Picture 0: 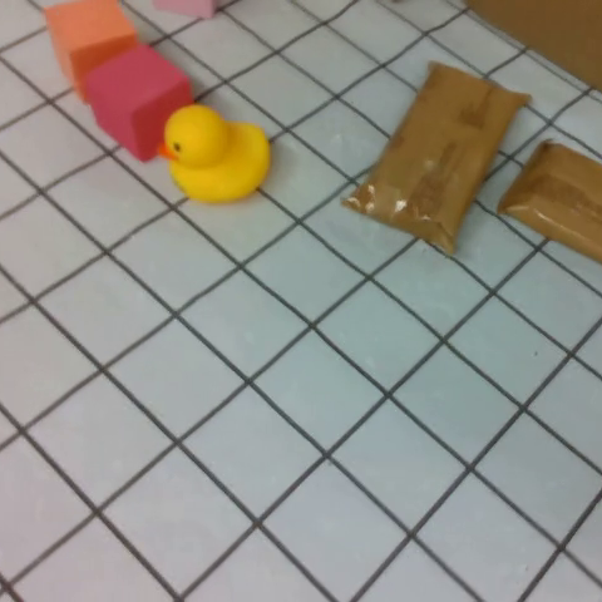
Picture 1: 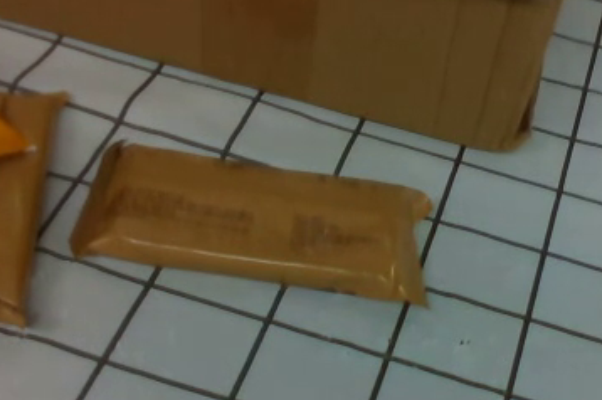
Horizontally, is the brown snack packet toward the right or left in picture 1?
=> left
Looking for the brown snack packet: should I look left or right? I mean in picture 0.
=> right
